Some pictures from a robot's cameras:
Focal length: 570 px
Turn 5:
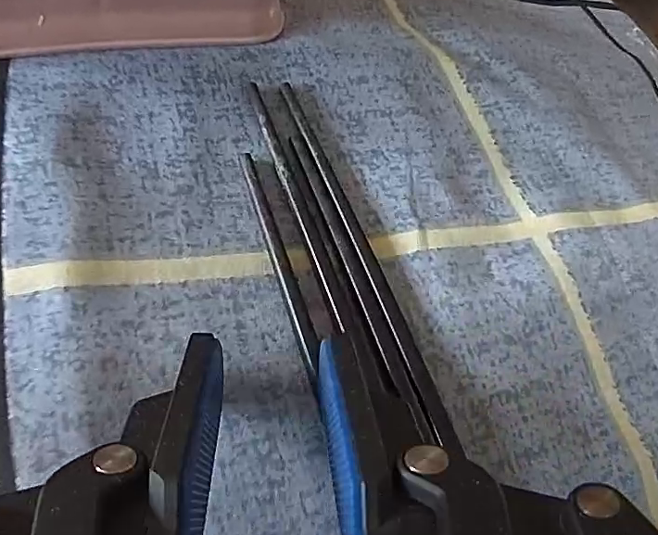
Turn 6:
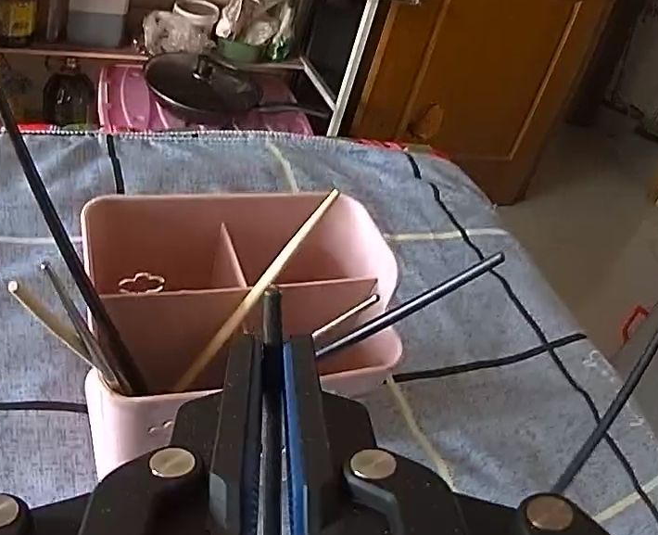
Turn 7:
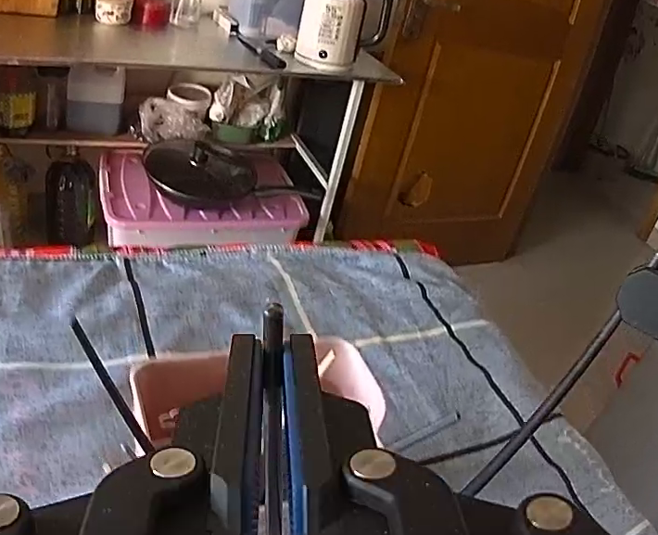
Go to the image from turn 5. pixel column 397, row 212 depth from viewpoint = 7 inches
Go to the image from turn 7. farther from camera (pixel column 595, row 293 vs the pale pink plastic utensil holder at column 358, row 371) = pixel column 595, row 293
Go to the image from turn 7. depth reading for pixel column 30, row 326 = 19 inches
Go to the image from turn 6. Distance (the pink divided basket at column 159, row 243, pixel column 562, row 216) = 86 inches
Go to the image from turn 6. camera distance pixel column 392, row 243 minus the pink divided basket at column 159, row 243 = 10 inches
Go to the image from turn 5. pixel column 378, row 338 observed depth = 6 inches
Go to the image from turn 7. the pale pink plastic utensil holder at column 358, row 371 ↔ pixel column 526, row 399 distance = 11 inches
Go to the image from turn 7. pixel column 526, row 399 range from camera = 22 inches
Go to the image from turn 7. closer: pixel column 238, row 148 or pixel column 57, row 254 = pixel column 57, row 254
